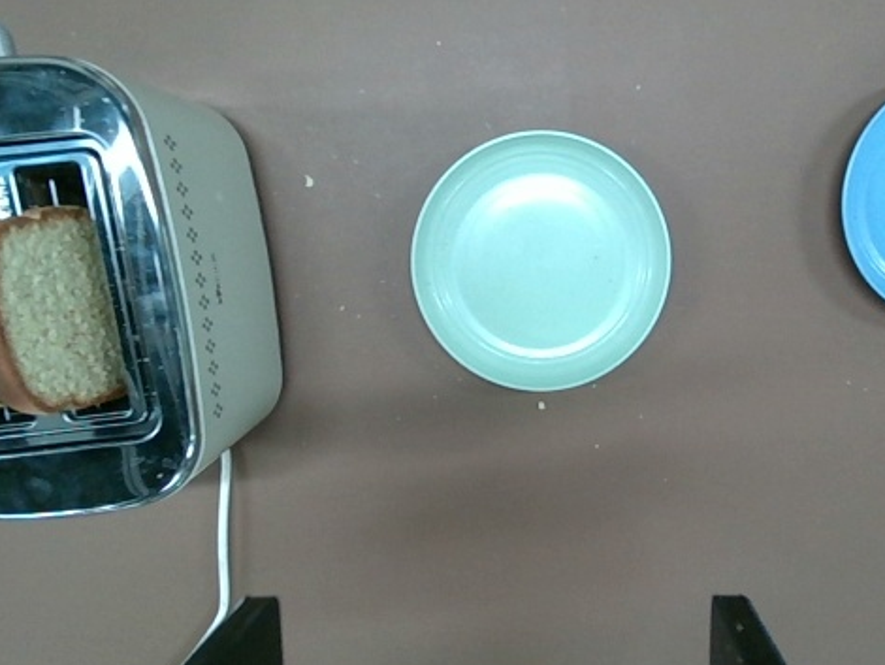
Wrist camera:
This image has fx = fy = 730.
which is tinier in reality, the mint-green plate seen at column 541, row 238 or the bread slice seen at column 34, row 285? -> bread slice
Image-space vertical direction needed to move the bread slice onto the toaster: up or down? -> up
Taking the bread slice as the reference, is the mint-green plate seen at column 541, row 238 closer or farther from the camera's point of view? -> farther
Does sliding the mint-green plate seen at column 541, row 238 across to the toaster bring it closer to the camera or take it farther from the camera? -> closer
